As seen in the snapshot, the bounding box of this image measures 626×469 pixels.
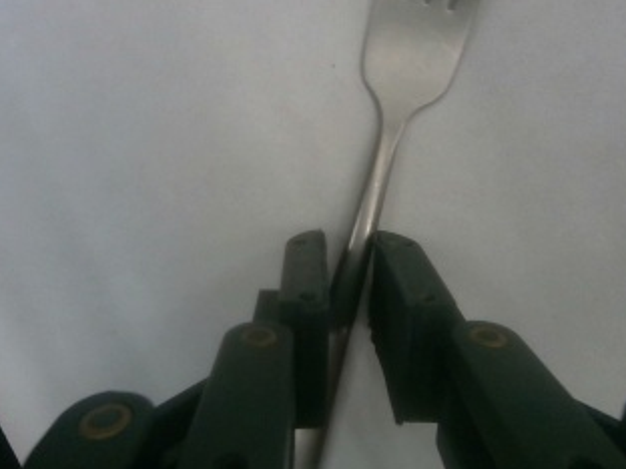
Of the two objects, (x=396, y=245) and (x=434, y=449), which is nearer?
(x=396, y=245)

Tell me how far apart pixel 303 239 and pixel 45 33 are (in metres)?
0.084

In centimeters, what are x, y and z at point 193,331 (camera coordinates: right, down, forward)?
(-3.1, 2.5, 11.1)

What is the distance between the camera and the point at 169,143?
10.9 cm

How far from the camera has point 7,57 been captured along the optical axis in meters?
0.109

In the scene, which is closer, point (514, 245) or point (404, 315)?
point (404, 315)

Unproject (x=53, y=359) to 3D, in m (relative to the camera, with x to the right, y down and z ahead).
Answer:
(-0.068, 0.033, 0.112)

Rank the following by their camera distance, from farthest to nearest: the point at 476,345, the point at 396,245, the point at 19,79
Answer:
the point at 19,79, the point at 396,245, the point at 476,345

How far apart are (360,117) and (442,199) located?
0.029 metres

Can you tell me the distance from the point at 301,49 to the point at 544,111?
2.43 inches

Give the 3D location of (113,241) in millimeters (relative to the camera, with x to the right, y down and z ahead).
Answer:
(-51, 2, 110)

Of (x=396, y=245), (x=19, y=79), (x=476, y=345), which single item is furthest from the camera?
(x=19, y=79)

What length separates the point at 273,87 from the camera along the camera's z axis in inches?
4.26

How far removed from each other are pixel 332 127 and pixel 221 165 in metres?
0.029

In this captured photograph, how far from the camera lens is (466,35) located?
0.348ft

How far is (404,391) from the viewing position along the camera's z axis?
0.072 meters

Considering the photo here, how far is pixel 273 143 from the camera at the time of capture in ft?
0.357

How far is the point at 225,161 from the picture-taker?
0.358ft

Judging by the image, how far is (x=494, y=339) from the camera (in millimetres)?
65

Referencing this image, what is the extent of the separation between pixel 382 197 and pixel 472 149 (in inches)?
0.99

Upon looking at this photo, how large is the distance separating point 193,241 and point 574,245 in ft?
0.313

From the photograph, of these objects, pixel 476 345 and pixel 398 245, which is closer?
pixel 476 345

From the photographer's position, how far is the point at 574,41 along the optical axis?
0.106m
